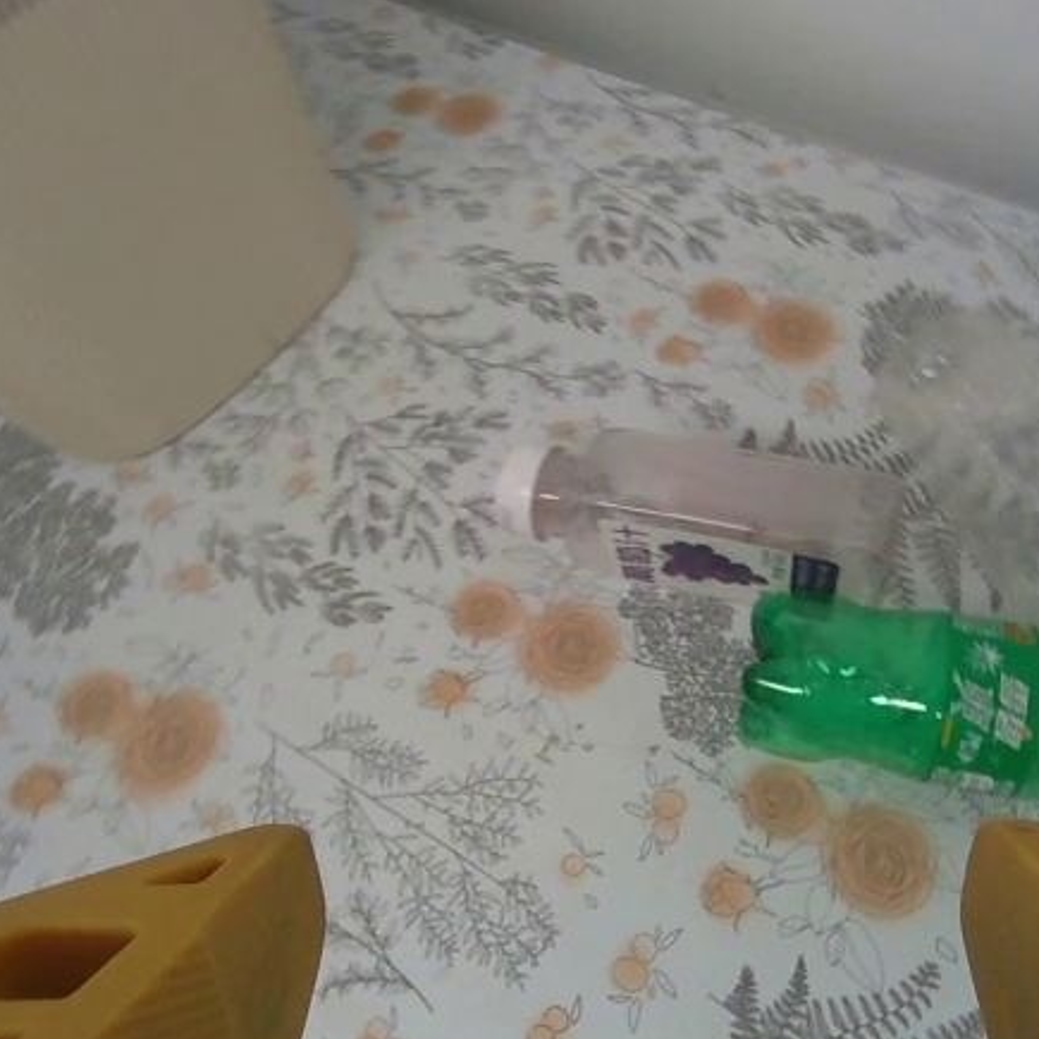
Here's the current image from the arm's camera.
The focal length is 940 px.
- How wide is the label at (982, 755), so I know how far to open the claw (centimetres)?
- 2.9 centimetres.
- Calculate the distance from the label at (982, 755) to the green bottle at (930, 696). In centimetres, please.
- 2.6 centimetres.
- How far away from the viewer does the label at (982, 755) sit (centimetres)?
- 30.8 centimetres.
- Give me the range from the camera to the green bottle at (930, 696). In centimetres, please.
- 31.0 centimetres.
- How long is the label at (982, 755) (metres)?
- 0.056 metres.
